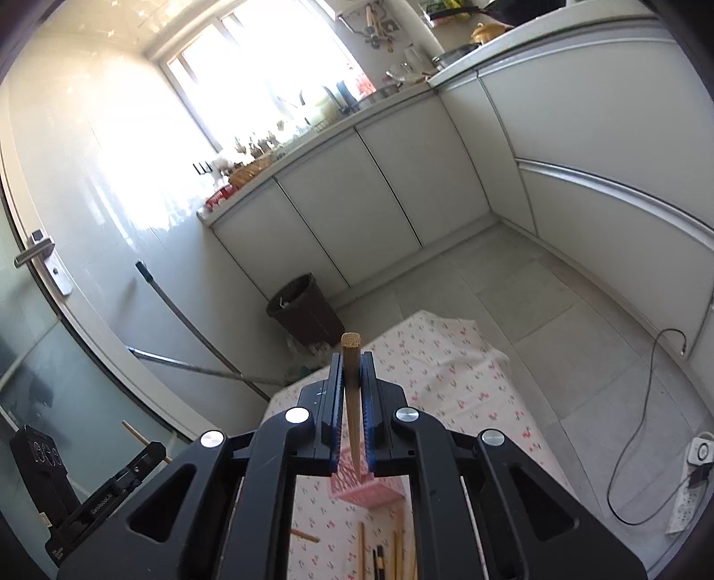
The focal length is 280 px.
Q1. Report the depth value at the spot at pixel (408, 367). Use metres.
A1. Roughly 0.540m

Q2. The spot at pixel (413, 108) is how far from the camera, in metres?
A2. Roughly 0.947m

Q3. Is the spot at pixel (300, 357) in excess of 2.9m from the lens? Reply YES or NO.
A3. NO

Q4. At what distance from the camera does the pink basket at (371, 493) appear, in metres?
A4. Roughly 0.307m

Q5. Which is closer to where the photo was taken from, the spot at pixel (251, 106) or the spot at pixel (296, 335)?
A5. The spot at pixel (296, 335)

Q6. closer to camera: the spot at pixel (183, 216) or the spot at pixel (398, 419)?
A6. The spot at pixel (398, 419)

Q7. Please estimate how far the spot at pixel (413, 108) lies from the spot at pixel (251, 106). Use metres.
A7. Roughly 1.116m

